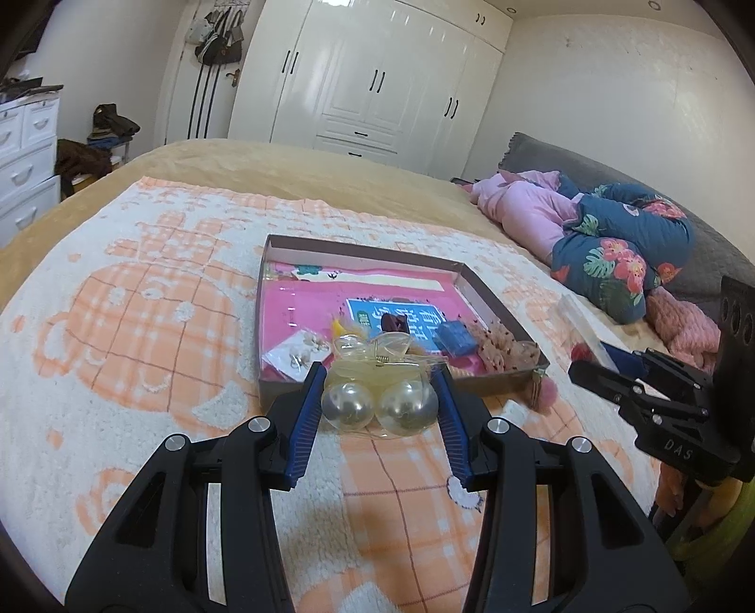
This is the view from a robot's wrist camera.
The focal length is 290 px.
Q: what move in the camera's directions, left/right, up/down and forward/back, gets the blue box at (456, 340) to where the shallow brown cardboard tray at (279, 264) is?
A: left 208 mm, up 87 mm and forward 61 mm
Q: Is the blue box at (456, 340) less than 70 mm in width?
A: yes
